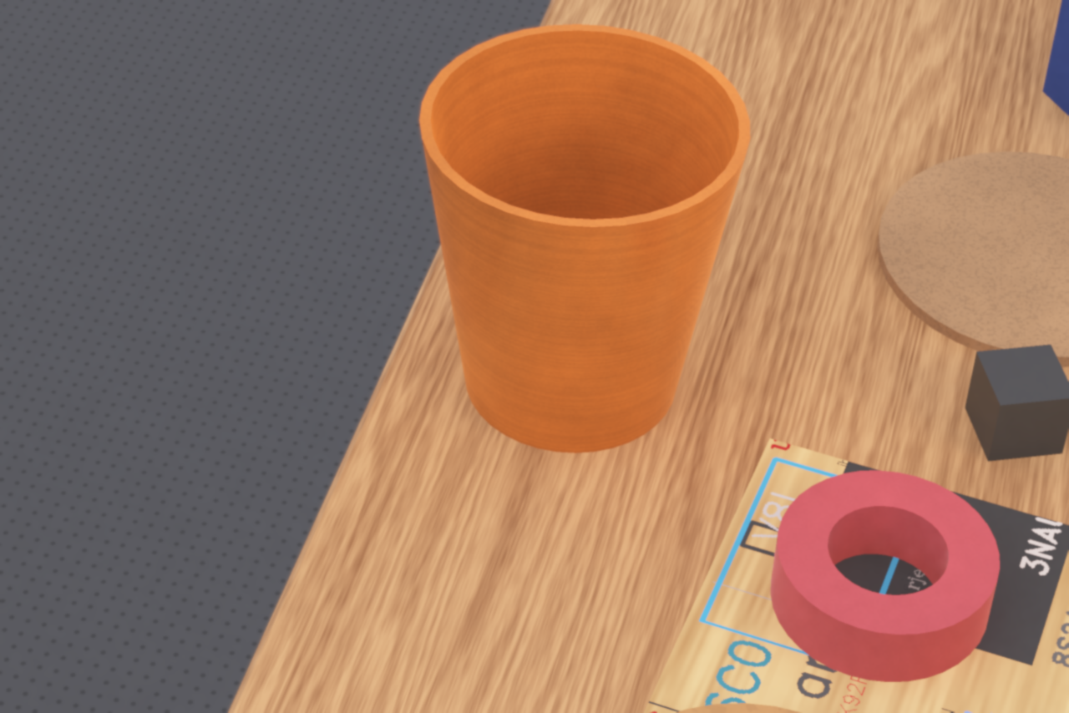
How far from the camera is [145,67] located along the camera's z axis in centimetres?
236.8

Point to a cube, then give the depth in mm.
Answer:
[1019, 402], 691 mm

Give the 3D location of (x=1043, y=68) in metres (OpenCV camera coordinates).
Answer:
(0.175, -0.099, 0.846)

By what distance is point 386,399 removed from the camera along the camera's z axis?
716mm

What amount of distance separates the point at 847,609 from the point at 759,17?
0.957 ft

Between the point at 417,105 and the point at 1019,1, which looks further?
the point at 417,105

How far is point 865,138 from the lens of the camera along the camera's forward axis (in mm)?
814

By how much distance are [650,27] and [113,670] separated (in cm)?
108.5

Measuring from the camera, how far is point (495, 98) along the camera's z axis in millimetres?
694

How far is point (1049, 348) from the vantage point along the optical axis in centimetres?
70.8

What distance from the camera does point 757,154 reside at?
0.806 m

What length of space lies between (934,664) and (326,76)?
5.859ft

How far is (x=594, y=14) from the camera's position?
861mm

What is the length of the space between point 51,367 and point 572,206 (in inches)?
55.06

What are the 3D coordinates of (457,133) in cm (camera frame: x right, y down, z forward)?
(-2.1, -6.2, 68.5)

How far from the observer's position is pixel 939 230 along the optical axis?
0.774m

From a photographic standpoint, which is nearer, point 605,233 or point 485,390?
point 605,233

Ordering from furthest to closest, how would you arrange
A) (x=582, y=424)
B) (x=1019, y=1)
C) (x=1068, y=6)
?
(x=1019, y=1) → (x=1068, y=6) → (x=582, y=424)
